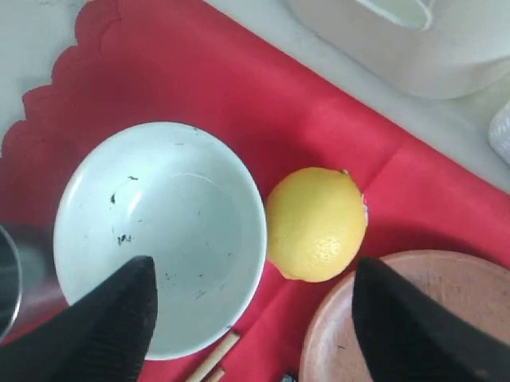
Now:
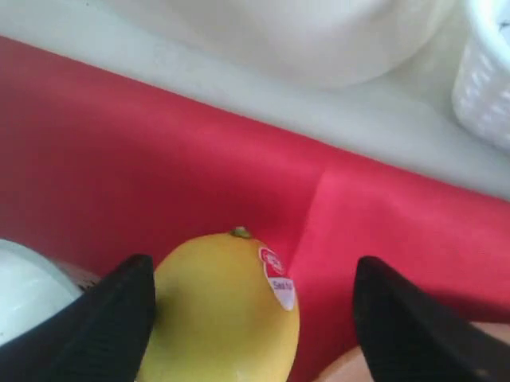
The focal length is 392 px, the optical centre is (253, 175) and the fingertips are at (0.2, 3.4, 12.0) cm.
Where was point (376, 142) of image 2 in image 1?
[437, 139]
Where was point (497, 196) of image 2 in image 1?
[508, 193]
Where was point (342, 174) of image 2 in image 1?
[412, 152]
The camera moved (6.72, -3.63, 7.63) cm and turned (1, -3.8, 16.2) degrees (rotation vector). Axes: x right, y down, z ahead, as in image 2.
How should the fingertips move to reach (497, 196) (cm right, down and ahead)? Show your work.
Same point in image 1: (508, 193)
Lens distortion: small
Corrected for the turn = (508, 193) rotated by (-1, 3.8, -16.2) degrees = (542, 122)
Disparity in y = 122 - 196 = -74 px
Pixels from centre = 122 - 175 = -53 px
Depth = (focal length × move down - pixels from centre × move ahead) / disparity = (392 × (-3.63) - (-53) × 7.63) / (-74) = (-1422.96 - (-404.39)) / (-74) = -1018.57 / (-74) = 13.8 cm
Right of the camera = (x - centre x) × depth / focal length = (497 - 253) × 13.8 / 392 = 8.6 cm
Down from the camera = (y - centre y) × depth / focal length = (196 - 175) × 13.8 / 392 = 0.7 cm
From the fingertips = (right, down, depth) - fingertips = (8.6, 0.7, 13.8) - (0.2, 3.4, 12.0) = (8.4, -2.7, 1.8) cm
Would closing now pinch that exact spot? no
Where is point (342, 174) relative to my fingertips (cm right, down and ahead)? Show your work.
Same point in image 1: (412, 152)
Lens distortion: small
Corrected for the turn = (412, 152) rotated by (-1, 3.8, -16.2) degrees = (430, 110)
Disparity in x = 430 - 342 = 88 px
Pixels from centre = 430 - 253 = 177 px
Depth = (focal length × move right - pixels from centre × move ahead) / disparity = (392 × 6.72 - 177 × 7.63) / 88 = (2634.24 - 1350.51) / 88 = 1283.73 / 88 = 14.6 cm
Right of the camera = (x - centre x) × depth / focal length = (342 - 253) × 14.6 / 392 = 3.3 cm
Down from the camera = (y - centre y) × depth / focal length = (174 - 175) × 14.6 / 392 = 0.0 cm
From the fingertips = (right, down, depth) - fingertips = (3.3, 0.0, 14.6) - (0.2, 3.4, 12.0) = (3.1, -3.4, 2.6) cm
Would closing now pinch that exact spot? no
